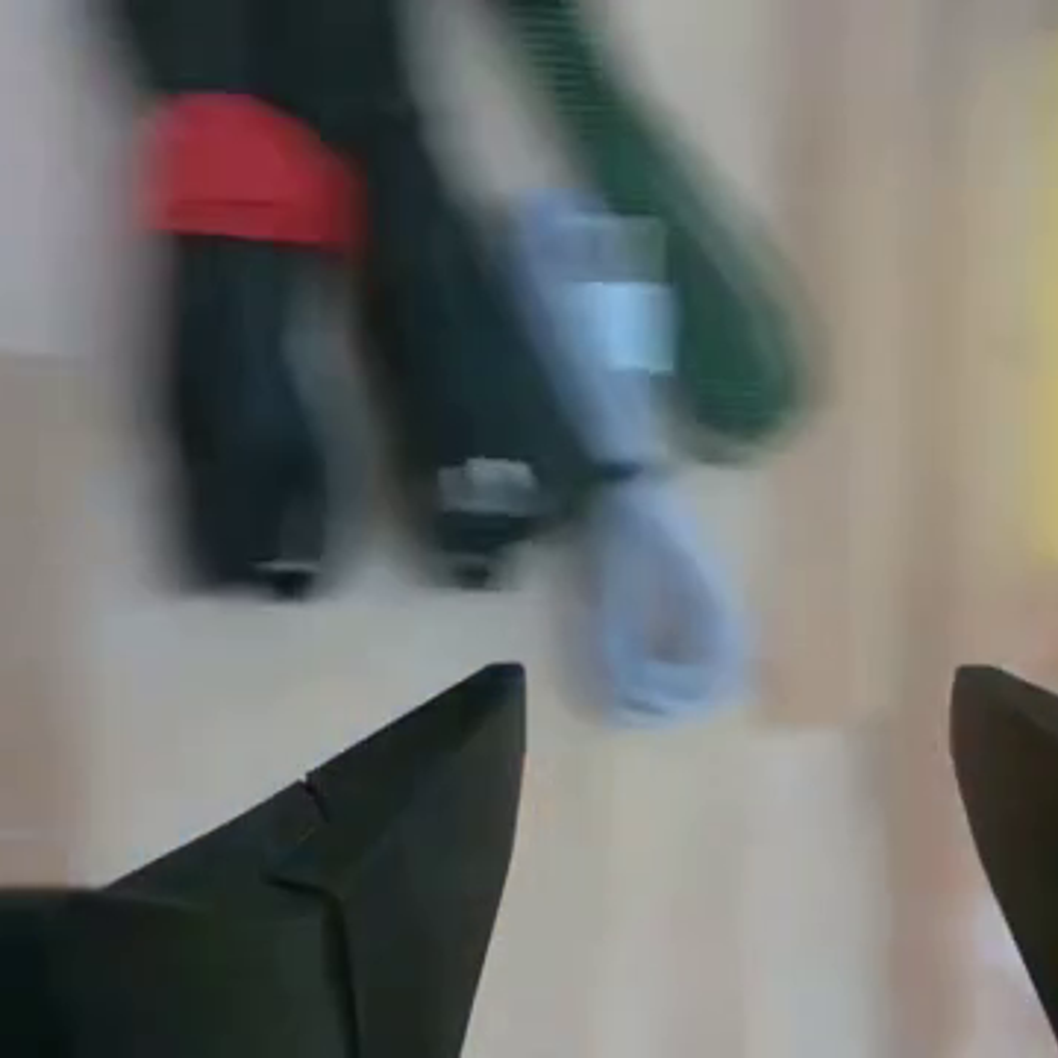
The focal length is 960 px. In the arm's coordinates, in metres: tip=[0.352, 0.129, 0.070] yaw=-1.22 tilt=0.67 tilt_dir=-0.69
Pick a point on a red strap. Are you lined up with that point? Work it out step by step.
Red strap: at (248, 177)
Spot straight below the gripper: (446, 613)
Error right in the picture ≈ -0.038 m
Error up in the picture ≈ 0.069 m
Picture right, in the arm's axes = (cos(yaw), sin(yaw)) = (cos(-1.22), sin(-1.22)) = (0.344, -0.939)
Picture up, in the arm's axes = (-sin(yaw), cos(yaw)) = (0.939, 0.344)
Move = error right * picture right + error up * picture up = -0.038 * (0.344, -0.939) + 0.069 * (0.939, 0.344) = (0.052, 0.059) m
Goal = tip + move = (0.352, 0.129) + (0.052, 0.059) = (0.404, 0.188) m
Length of the move = sqrt(0.052^2 + 0.059^2) = 0.079 m
Lined up (within 0.02 m)? 0.079 >= 0.02, so no
